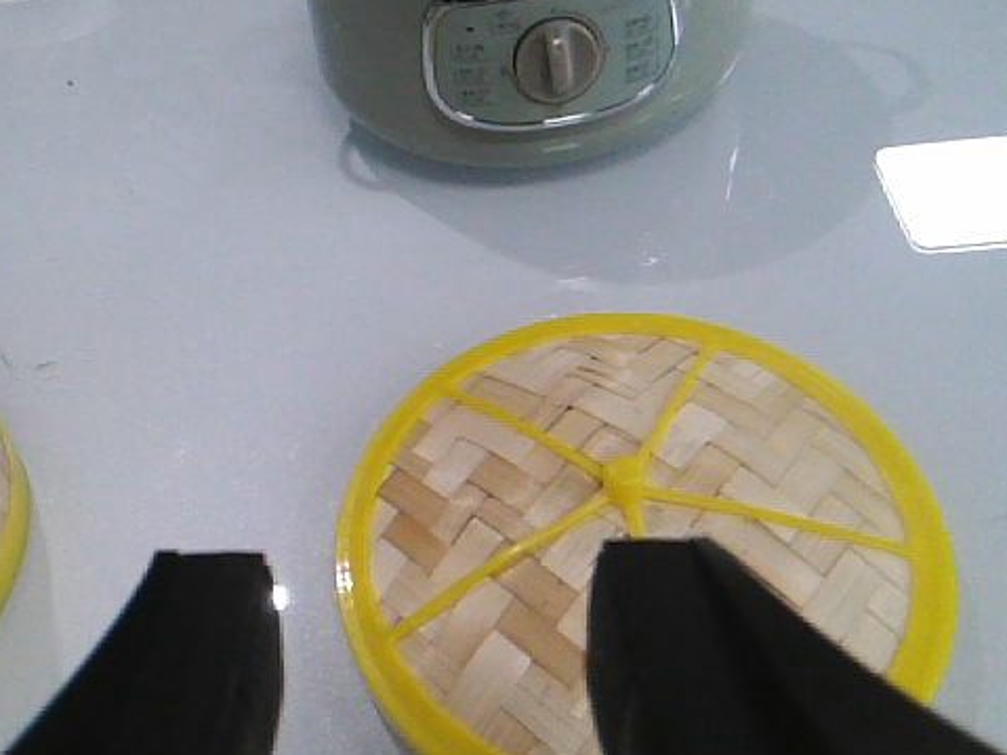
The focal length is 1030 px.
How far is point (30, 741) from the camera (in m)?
0.076
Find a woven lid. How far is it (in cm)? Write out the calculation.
Position in the image: (577, 432)
Edges: (369, 679), (890, 433)
Apparent size = sqrt((890 - 369)^2 + (679 - 433)^2) = 576 px
True size: about 21.6 cm
Distance from the camera = focal length * true size / apparent size = 1030 * 21.6 / 576 = 38.6 cm
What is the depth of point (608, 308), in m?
0.490
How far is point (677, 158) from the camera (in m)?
0.558
